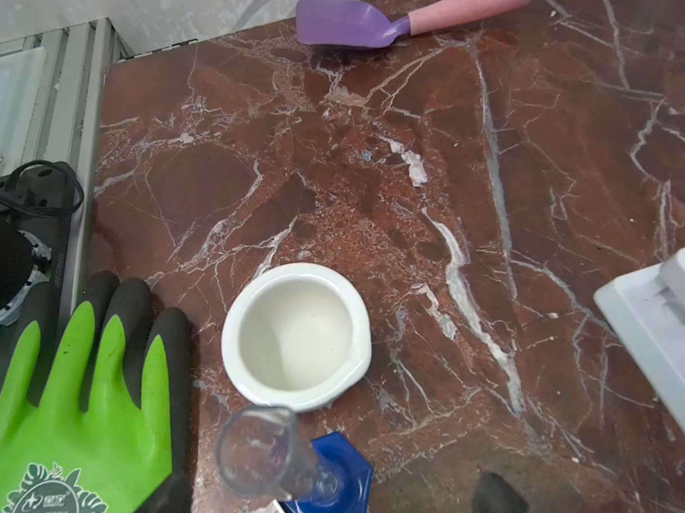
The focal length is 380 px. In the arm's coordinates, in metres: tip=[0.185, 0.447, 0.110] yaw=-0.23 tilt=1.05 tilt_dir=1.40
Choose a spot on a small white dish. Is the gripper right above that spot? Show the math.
Small white dish: pixel (296, 335)
Spot straight below the gripper: (347, 510)
Error right in the picture ≈ -0.026 m
Error up in the picture ≈ 0.079 m
Picture right, in the arm's axes = (cos(yaw), sin(yaw)) = (cos(-0.23), sin(-0.23)) = (0.974, -0.228)
Picture up, in the arm's axes = (-sin(yaw), cos(yaw)) = (0.228, 0.974)
Move = error right × picture right + error up × picture up = -0.026 × (0.974, -0.228) + 0.079 × (0.228, 0.974) = (-0.007, 0.083) m
Target = tip + move = (0.185, 0.447) + (-0.007, 0.083) = (0.178, 0.530) m
Length of the move = √((-0.007)² + 0.083²) = 0.083 m
Lined up (within 0.02 m)? 0.083 ≥ 0.02, so no
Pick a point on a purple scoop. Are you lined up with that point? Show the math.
Purple scoop: pixel (351, 19)
Spot straight below the gripper: (347, 510)
Error right in the picture ≈ 0.017 m
Error up in the picture ≈ 0.351 m
Picture right, in the arm's axes = (cos(yaw), sin(yaw)) = (cos(-0.23), sin(-0.23)) = (0.974, -0.228)
Picture up, in the arm's axes = (-sin(yaw), cos(yaw)) = (0.228, 0.974)
Move = error right × picture right + error up × picture up = 0.017 × (0.974, -0.228) + 0.351 × (0.228, 0.974) = (0.097, 0.338) m
Target = tip + move = (0.185, 0.447) + (0.097, 0.338) = (0.282, 0.785) m
Length of the move = √(0.097² + 0.338²) = 0.352 m
Lined up (within 0.02 m)? 0.352 ≥ 0.02, so no
